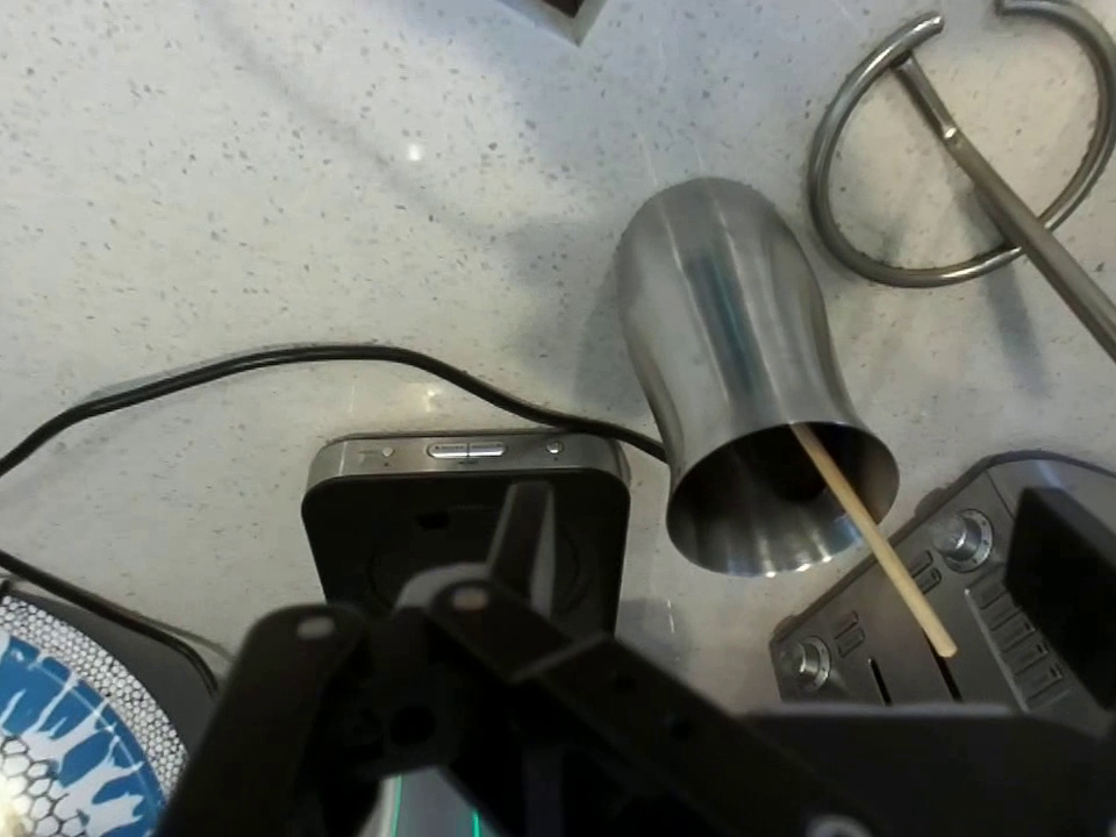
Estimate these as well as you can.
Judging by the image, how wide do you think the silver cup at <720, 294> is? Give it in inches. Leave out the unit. 2.8
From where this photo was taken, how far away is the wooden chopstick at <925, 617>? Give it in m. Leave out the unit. 0.287
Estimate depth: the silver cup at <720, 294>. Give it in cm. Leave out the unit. 32.3
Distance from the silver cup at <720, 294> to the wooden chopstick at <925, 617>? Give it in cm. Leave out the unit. 13.6
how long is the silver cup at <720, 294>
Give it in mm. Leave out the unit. 171
